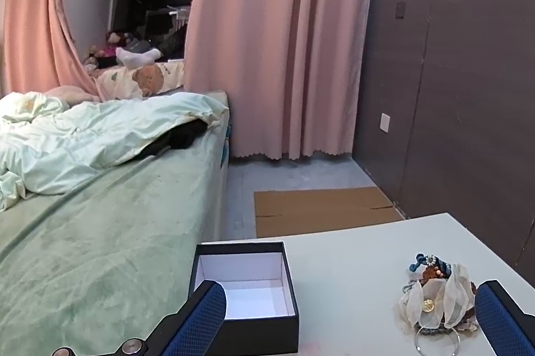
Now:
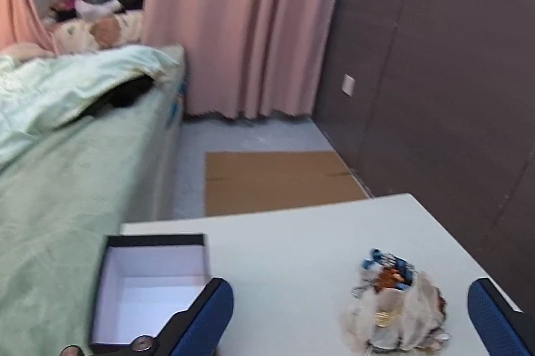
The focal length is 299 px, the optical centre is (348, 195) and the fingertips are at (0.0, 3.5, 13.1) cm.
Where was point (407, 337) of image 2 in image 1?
[448, 316]
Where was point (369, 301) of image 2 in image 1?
[416, 292]
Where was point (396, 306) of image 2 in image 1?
[439, 293]
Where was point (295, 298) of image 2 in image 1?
[355, 294]
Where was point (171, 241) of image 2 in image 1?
[254, 249]
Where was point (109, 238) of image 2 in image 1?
[198, 247]
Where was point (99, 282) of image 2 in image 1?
[193, 279]
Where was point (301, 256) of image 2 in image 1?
[358, 263]
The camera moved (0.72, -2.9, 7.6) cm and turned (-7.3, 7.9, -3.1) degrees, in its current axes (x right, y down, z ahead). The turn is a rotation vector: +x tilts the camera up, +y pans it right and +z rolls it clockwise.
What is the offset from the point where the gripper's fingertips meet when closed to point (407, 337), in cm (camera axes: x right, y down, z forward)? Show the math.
Same point in image 1: (448, 316)
Lens distortion: large, but it has little effect on this depth
With the camera's turn undone = (448, 316) rotated by (7.3, -7.9, 3.1) degrees = (396, 274)
Disparity in y = 274 - 337 = -63 px
Pixels from centre = 274 - 195 = 79 px
Depth = (focal length × move down - pixels from centre × move ahead) / disparity = (299 × (-2.9) - 79 × 7.6) / (-63) = (-867.1 - 600.4) / (-63) = -1467.5 / (-63) = 23.3 cm
Right of the camera ≈ 5.1 cm
Down from the camera ≈ 12.2 cm
Offset = (right, down, depth) - fingertips = (5.1, 12.2, 23.3) - (0.0, 3.5, 13.1) = (5.1, 8.7, 10.2) cm
Between the fingers? no
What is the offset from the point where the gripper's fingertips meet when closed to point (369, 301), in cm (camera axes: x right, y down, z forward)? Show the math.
Same point in image 1: (416, 292)
Lens distortion: small
With the camera's turn undone = (416, 292) rotated by (7.3, -7.9, 3.1) degrees = (368, 252)
Disparity in y = 252 - 301 = -49 px
Pixels from centre = 252 - 195 = 57 px
Depth = (focal length × move down - pixels from centre × move ahead) / disparity = (299 × (-2.9) - 57 × 7.6) / (-49) = (-867.1 - 433.2) / (-49) = -1300.3 / (-49) = 26.5 cm
Right of the camera ≈ 2.0 cm
Down from the camera ≈ 9.8 cm
Offset = (right, down, depth) - fingertips = (2.0, 9.8, 26.5) - (0.0, 3.5, 13.1) = (2.0, 6.3, 13.4) cm
Between the fingers? no
